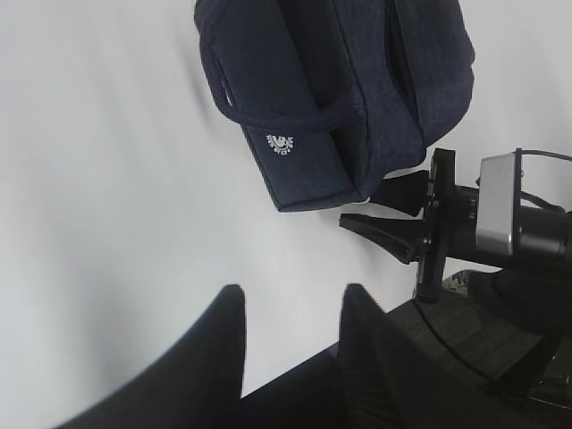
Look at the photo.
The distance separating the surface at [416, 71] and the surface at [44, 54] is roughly 0.329 m.
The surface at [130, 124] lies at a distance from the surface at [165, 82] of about 0.057 m.
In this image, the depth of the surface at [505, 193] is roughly 0.315 m.
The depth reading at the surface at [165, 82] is 0.445 m.
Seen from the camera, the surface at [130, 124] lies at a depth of 0.427 m.
